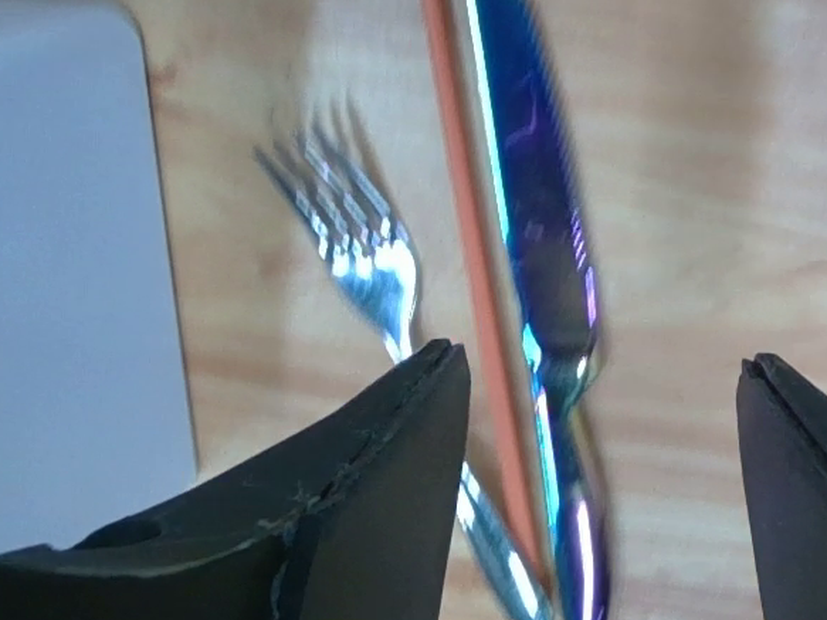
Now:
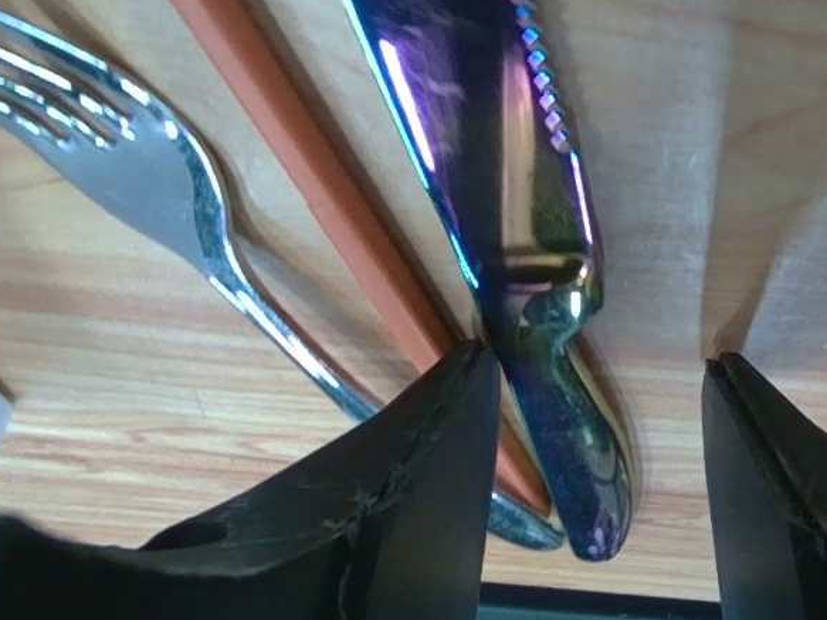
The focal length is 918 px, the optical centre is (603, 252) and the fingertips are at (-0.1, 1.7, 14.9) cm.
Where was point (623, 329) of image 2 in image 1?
[614, 409]
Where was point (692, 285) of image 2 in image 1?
[652, 375]
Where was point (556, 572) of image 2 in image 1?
out of view
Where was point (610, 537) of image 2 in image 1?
out of view
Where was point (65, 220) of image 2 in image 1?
[316, 312]
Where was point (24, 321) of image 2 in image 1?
[248, 393]
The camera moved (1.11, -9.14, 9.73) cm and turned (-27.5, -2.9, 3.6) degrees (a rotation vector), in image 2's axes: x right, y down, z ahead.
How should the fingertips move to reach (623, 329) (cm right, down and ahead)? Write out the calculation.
Same point in image 1: (614, 409)
Lens distortion: small
Without the rotation = (614, 409) rotated by (27.5, 2.9, -3.6) degrees = (658, -45)
Shift in y = -45 - 329 = -374 px
Pixels from centre = -45 - 252 = -297 px
Depth = (focal length × move down - pixels from centre × move ahead) / shift = (918 × (-9.14) - (-297) × 9.73) / (-374) = (-8390.52 - (-2889.81)) / (-374) = -5500.71 / (-374) = 14.7 cm
Right of the camera = (x - centre x) × depth / focal length = (623 - 603) × 14.7 / 918 = 0.3 cm
Down from the camera = (y - centre y) × depth / focal length = (329 - 252) × 14.7 / 918 = 1.2 cm
Offset = (right, down, depth) - fingertips = (0.3, 1.2, 14.7) - (-0.1, 1.7, 14.9) = (0.4, -0.5, -0.2) cm
Would closing now pinch that exact spot? yes
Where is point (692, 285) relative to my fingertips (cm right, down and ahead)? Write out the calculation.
Same point in image 1: (652, 375)
Lens distortion: small
Without the rotation = (652, 375) rotated by (27.5, 2.9, -3.6) degrees = (697, -85)
Shift in y = -85 - 285 = -370 px
Pixels from centre = -85 - 252 = -337 px
Depth = (focal length × move down - pixels from centre × move ahead) / shift = (918 × (-9.14) - (-337) × 9.73) / (-370) = (-8390.52 - (-3279.01)) / (-370) = -5111.51 / (-370) = 13.8 cm
Right of the camera = (x - centre x) × depth / focal length = (692 - 603) × 13.8 / 918 = 1.3 cm
Down from the camera = (y - centre y) × depth / focal length = (285 - 252) × 13.8 / 918 = 0.5 cm
Offset = (right, down, depth) - fingertips = (1.3, 0.5, 13.8) - (-0.1, 1.7, 14.9) = (1.4, -1.2, -1.1) cm
Would closing now pinch that exact spot? maybe
